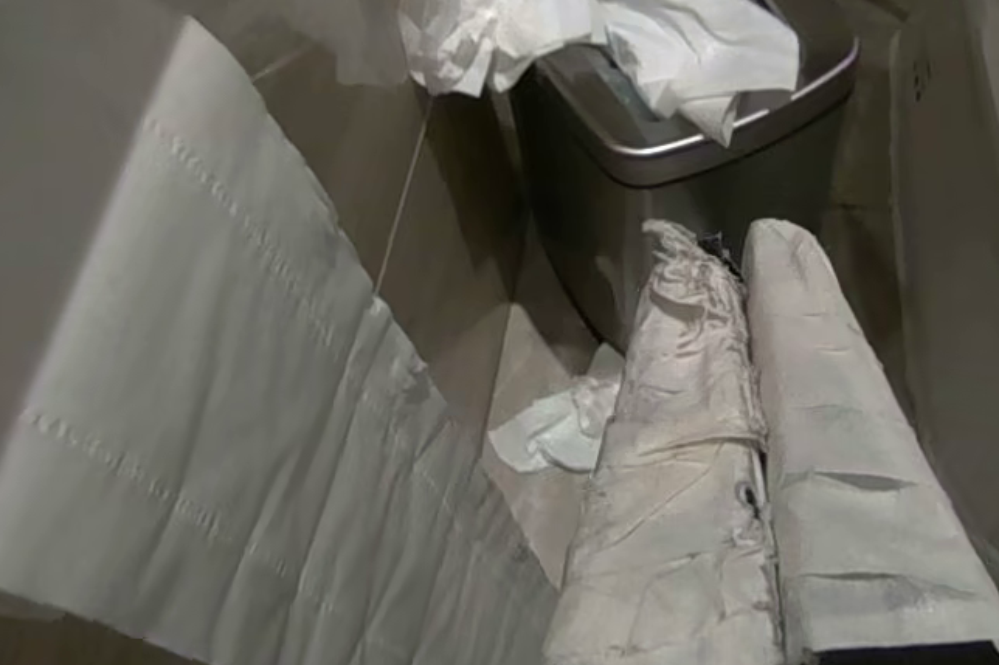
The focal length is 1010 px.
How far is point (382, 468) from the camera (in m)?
0.29
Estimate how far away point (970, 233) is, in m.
0.69
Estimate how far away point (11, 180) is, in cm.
15.9
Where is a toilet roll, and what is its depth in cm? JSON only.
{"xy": [5, 258], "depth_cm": 15.5}
